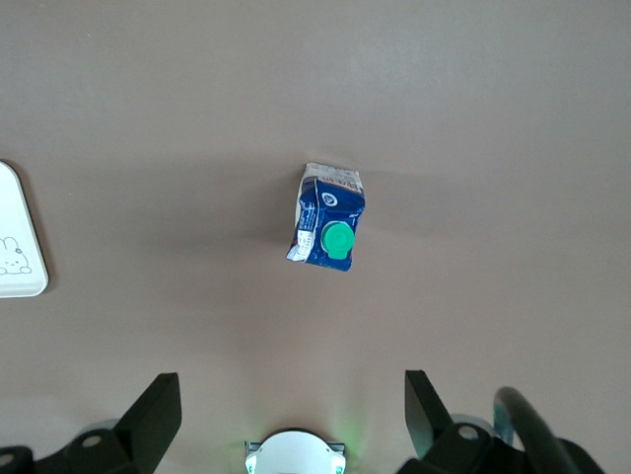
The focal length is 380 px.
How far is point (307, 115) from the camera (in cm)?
52.6
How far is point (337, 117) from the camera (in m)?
0.53
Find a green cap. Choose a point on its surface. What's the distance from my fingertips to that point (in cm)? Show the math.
Where the fingertips would meet: at (292, 377), depth ≈ 16.4 cm
Green cap: at (326, 230), depth ≈ 37.0 cm
Ahead = object depth - fingertip depth = 37.0 - 16.4 = 20.6 cm
Right of the fingertips ≈ 2.0 cm
Down from the fingertips ≈ -6.7 cm
Total distance = sqrt(ahead^2 + right^2 + down^2) = sqrt(20.6^2 + 2.0^2 + (-6.7)^2) = 21.8 cm
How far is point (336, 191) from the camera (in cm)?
39.3
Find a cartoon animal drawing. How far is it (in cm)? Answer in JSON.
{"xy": [26, 267], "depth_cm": 60.5}
